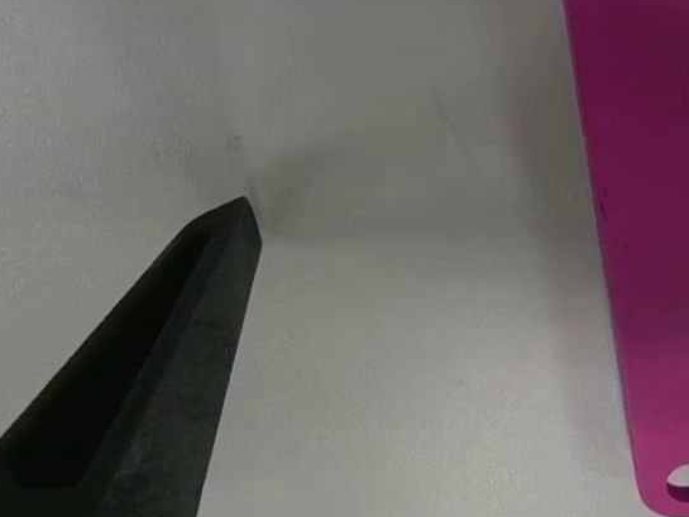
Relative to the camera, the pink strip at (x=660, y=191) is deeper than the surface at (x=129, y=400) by 2.1 cm.
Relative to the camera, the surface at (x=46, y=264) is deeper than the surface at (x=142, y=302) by 3.8 cm.
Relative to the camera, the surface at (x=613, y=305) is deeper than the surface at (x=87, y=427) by 3.1 cm.
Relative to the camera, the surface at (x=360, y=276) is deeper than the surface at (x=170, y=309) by 3.2 cm.
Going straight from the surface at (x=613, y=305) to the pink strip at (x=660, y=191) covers 2.0 cm.
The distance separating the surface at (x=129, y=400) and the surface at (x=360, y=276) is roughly 5.3 cm.
